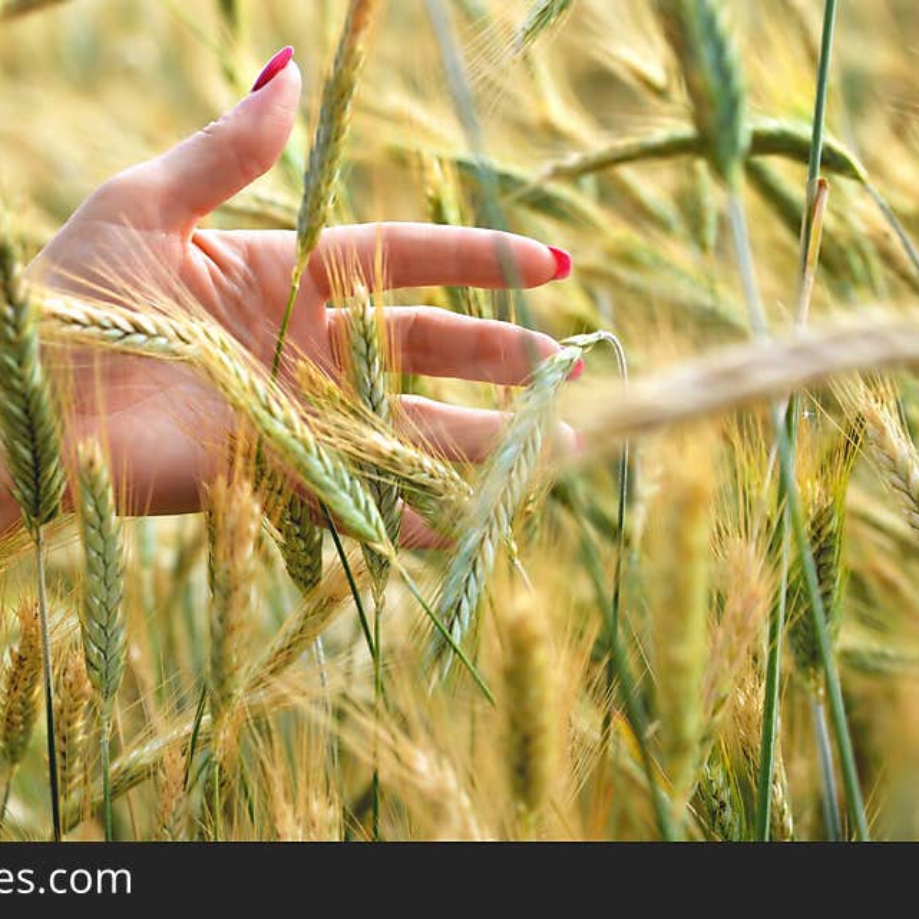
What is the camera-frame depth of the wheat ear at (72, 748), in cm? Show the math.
Opposite edges: (73, 641), (73, 827)
Physical size across the line of sight ≈ 5.2 cm
Size in the image = 827 - 641 = 186 px
Focal length ≈ 3100 px
Depth = focal length · physical size / size in the image = 3100 · 5.2 / 186 = 86.7 cm
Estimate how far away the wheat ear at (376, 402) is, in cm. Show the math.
Opposite edges: (355, 286), (382, 592)
Physical size across the line of sight ≈ 8.7 cm
Size in the image = √((382 - 355)² + (592 - 286)²) = 307 px
Depth = focal length · physical size / size in the image = 3100 · 8.7 / 307 = 87.9 cm
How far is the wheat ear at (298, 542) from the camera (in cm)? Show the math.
Opposite edges: (295, 491), (305, 594)
Physical size across the line of sight ≈ 2.9 cm
Size in the image = √((305 - 295)² + (594 - 491)²) = 103 px
Depth = focal length · physical size / size in the image = 3100 · 2.9 / 103 = 87.3 cm
